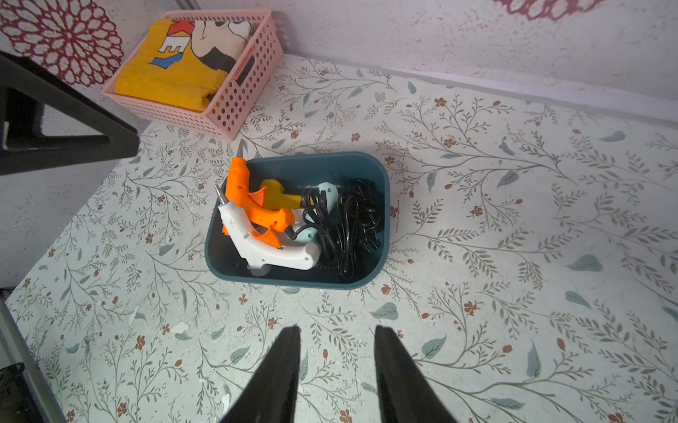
| sensor-to-pink lattice basket distance | 465 mm |
| which farther point (135, 109) or point (118, 393) | point (135, 109) |
